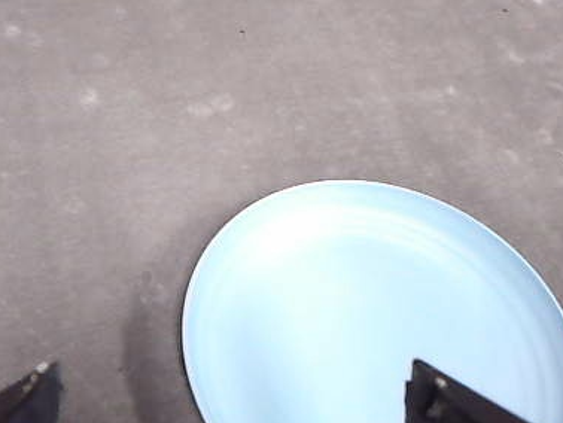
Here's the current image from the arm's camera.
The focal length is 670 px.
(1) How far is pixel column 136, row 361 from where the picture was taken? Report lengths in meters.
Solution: 0.334 meters
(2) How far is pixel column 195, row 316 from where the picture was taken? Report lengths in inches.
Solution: 13.2 inches
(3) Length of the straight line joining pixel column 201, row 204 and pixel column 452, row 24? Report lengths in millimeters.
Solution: 286 millimeters
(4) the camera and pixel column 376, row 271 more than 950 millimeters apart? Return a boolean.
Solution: False
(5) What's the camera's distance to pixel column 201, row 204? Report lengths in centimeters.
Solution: 40.5 centimeters
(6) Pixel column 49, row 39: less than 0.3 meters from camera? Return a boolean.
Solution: False
